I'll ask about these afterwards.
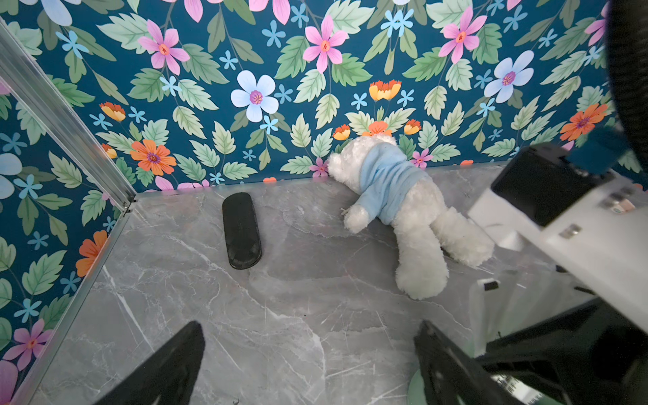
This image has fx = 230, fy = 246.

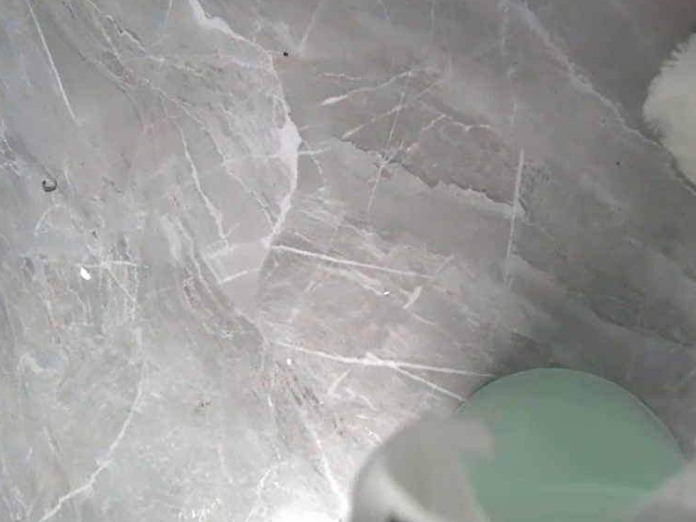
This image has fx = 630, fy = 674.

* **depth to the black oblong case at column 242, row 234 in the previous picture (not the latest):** 40.5 cm.
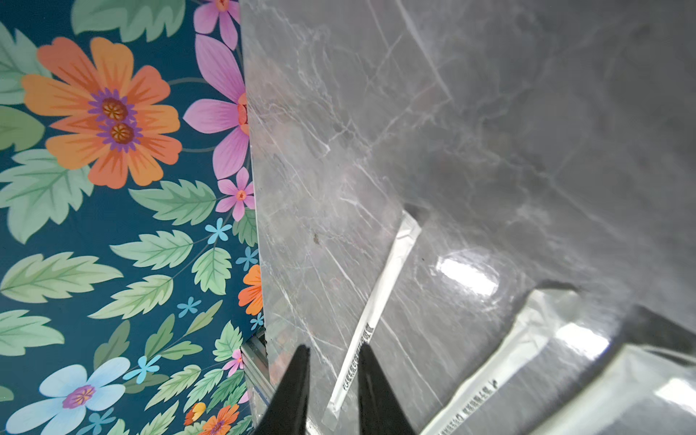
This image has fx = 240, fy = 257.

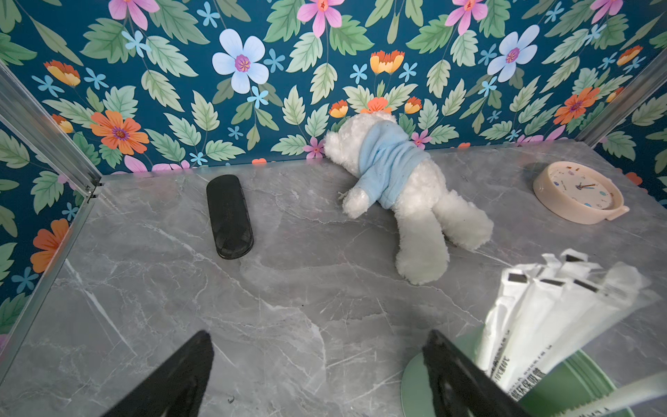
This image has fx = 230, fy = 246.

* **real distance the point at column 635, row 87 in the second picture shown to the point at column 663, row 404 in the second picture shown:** 11.3 cm.
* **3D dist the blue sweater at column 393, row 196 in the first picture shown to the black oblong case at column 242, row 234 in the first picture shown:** 26.8 cm.
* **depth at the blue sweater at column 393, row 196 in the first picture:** 37.7 cm.
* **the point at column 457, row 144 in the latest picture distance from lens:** 56.2 cm.
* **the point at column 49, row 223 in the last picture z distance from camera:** 42.2 cm.
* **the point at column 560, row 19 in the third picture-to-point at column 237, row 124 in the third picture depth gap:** 19.5 cm.
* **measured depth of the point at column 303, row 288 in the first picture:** 37.4 cm.
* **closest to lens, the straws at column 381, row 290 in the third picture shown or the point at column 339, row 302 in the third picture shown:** The straws at column 381, row 290 in the third picture shown.
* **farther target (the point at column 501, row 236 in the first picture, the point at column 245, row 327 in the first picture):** The point at column 245, row 327 in the first picture.
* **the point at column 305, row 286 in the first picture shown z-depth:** 37.7 cm.
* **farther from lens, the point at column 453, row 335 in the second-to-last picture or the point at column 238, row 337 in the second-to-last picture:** The point at column 238, row 337 in the second-to-last picture.
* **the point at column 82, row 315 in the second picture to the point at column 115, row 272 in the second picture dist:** 2.5 cm.
